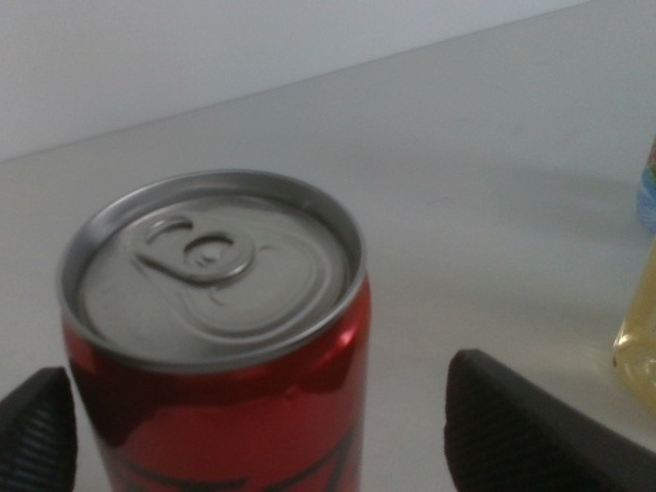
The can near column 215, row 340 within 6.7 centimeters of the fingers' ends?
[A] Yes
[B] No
A
